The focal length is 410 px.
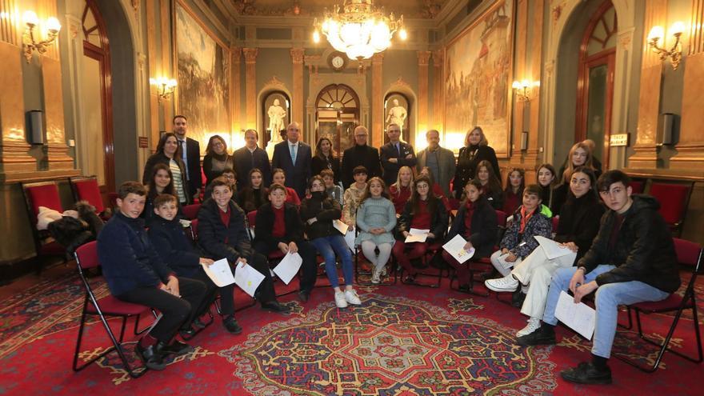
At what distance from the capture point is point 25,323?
388 centimetres

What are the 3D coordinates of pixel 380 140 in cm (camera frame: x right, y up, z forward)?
(110, 223, 1598)

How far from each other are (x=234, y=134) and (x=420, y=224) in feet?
37.3

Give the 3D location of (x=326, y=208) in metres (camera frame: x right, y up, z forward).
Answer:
(-0.32, -0.13, 5.22)

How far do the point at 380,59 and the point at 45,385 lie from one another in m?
14.6

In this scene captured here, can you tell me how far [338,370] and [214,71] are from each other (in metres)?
11.8

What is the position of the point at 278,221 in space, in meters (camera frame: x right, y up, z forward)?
(-0.88, -0.28, 4.91)

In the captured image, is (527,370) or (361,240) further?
(361,240)

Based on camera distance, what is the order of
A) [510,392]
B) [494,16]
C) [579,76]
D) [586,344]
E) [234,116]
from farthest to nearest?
[234,116] → [494,16] → [579,76] → [586,344] → [510,392]

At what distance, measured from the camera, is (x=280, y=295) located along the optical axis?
4.82 metres

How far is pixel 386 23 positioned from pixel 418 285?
20.0 feet

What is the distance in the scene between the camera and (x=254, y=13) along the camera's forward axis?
15047 mm

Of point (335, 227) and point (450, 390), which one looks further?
point (335, 227)

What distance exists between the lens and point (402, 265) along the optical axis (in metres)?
5.21

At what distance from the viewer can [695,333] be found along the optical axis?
11.4 feet

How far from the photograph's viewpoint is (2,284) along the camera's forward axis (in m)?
4.96

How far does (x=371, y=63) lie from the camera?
51.3 feet

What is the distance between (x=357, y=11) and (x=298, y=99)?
743 cm

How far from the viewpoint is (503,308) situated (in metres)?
4.45

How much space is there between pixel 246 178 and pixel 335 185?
145cm

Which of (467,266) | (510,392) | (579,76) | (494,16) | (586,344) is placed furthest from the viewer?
(494,16)

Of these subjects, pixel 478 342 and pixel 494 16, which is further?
pixel 494 16

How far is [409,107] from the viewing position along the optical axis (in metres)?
16.6
